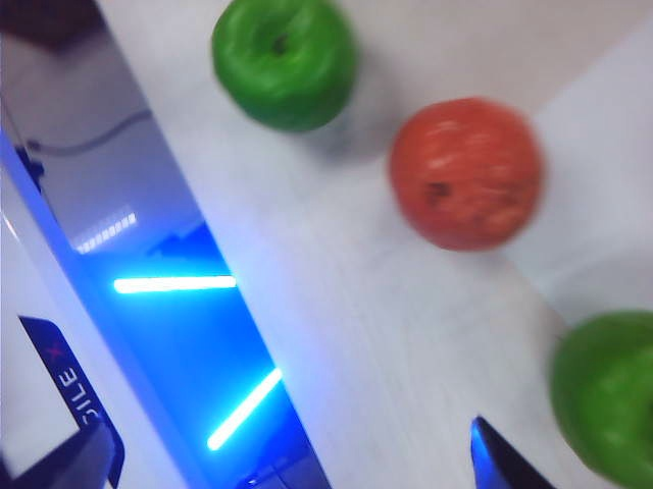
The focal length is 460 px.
Prompt: What is the green apple located at (284, 53)'s position relative to the fingertips, in the tool frame in mm? Answer in JSON. Positive means left and up and forward.
Response: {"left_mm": 20, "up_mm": 40, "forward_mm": 191}

